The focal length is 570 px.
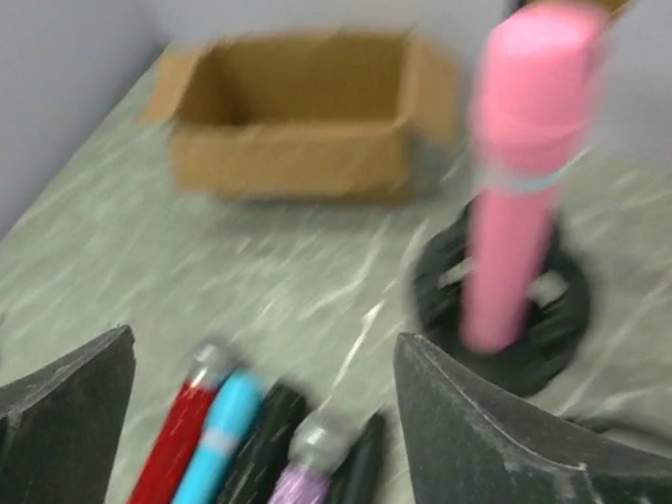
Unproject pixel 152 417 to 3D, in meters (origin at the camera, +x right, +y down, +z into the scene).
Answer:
(-0.192, 0.173, 0.578)

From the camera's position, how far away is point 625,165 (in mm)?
653

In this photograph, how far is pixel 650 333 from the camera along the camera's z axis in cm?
55.4

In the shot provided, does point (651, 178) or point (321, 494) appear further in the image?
point (651, 178)

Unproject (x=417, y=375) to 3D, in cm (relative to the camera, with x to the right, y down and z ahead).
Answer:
(1.7, 2.6, 12.4)

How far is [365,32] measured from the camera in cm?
62.8

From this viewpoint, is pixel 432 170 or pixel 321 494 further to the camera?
pixel 432 170

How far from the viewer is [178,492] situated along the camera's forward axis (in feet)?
1.658

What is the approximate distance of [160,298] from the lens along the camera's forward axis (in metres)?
0.653

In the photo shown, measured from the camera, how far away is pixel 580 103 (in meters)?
0.235

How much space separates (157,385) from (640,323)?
48.3 centimetres

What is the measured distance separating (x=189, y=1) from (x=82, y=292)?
1.459ft

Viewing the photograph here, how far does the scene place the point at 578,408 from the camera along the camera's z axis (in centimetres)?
52.7

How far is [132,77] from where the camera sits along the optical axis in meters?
0.901

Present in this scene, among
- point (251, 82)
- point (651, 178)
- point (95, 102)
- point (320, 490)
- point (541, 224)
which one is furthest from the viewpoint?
point (95, 102)

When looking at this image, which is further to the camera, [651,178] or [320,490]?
[651,178]

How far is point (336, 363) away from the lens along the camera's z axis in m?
0.582

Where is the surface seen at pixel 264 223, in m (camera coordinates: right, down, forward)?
(-0.087, -0.034, 0.686)

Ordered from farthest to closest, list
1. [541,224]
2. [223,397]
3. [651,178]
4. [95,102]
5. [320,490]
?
[95,102]
[651,178]
[223,397]
[320,490]
[541,224]

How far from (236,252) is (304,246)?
0.266 ft

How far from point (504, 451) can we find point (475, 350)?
295mm

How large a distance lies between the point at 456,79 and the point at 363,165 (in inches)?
6.11

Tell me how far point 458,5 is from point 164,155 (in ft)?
1.356
